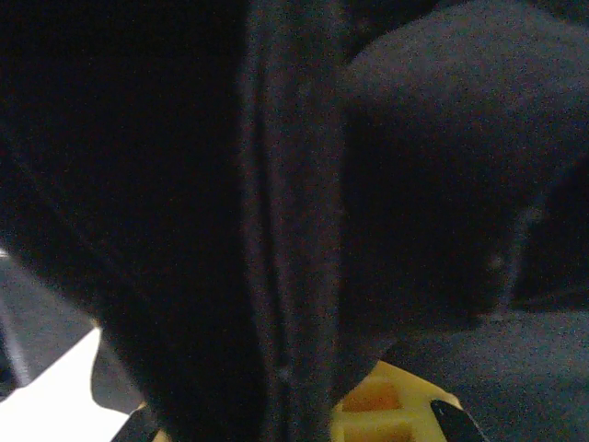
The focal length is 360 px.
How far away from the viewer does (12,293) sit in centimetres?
15.0

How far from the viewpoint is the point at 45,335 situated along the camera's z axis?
15.7 cm

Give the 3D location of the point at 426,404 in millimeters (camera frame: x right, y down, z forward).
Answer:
(23, 31, 62)

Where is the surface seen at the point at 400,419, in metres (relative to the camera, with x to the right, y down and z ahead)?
(0.017, 0.032, 0.059)

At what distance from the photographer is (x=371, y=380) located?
72mm

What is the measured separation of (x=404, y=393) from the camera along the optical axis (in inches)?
2.60

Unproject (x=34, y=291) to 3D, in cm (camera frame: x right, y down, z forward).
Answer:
(-11.4, 2.9, 15.6)

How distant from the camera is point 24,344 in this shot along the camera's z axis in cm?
15.2

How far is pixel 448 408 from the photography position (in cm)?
6.1

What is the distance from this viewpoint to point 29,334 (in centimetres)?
15.3

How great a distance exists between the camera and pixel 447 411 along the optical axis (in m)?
0.061

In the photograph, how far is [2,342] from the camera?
0.152 metres
